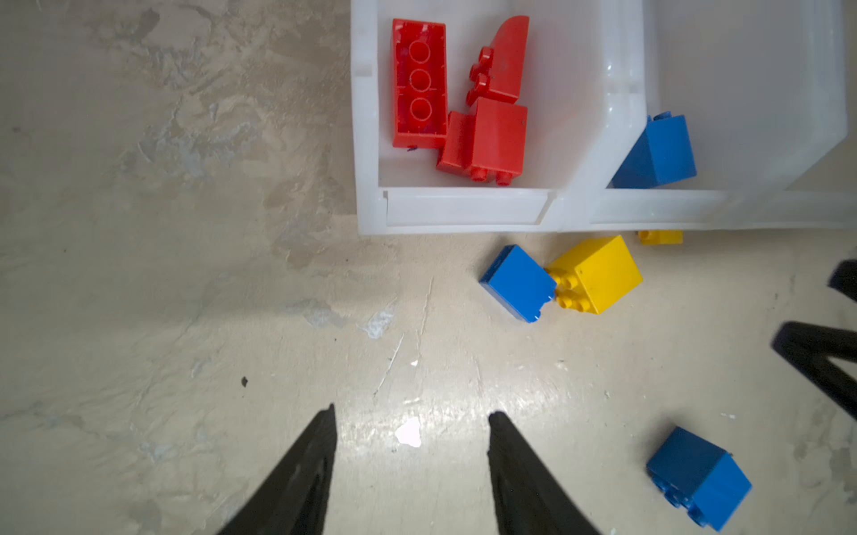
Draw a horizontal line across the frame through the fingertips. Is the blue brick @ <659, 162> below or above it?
Above
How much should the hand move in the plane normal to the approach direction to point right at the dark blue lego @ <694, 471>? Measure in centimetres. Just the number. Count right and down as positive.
19.0, 12.2
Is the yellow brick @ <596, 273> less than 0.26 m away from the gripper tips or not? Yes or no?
Yes
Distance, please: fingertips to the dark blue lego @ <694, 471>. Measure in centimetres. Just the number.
23.3
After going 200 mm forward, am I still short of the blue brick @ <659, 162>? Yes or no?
No
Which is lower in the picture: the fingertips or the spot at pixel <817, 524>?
The spot at pixel <817, 524>
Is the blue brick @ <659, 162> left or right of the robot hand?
right
